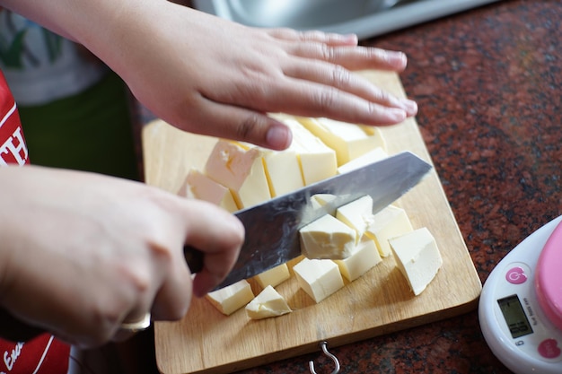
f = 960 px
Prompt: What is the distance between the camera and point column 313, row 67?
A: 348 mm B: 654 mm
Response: B: 654 mm

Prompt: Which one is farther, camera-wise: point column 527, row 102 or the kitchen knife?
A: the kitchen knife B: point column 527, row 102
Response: B: point column 527, row 102

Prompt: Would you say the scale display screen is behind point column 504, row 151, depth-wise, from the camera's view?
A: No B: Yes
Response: A: No

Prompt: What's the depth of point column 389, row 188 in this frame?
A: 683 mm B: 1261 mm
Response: A: 683 mm

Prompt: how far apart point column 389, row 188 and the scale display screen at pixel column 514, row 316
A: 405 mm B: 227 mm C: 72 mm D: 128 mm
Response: D: 128 mm

